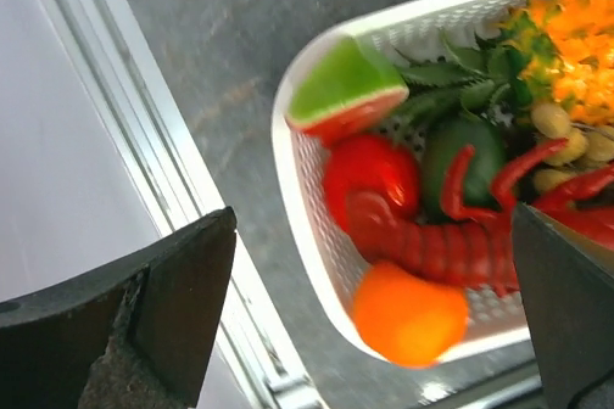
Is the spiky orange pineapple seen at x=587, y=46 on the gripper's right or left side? Right.
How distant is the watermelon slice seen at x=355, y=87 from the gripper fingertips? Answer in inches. About 4.3 in.
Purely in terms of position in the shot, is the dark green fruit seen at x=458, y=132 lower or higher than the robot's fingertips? Higher.
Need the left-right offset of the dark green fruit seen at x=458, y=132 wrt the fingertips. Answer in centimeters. Right 5.3 cm.
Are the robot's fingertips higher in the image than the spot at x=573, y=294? Yes.
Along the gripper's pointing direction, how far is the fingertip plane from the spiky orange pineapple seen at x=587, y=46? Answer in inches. About 6.2 in.
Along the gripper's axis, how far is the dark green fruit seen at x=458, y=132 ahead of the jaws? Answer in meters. About 0.126 m.
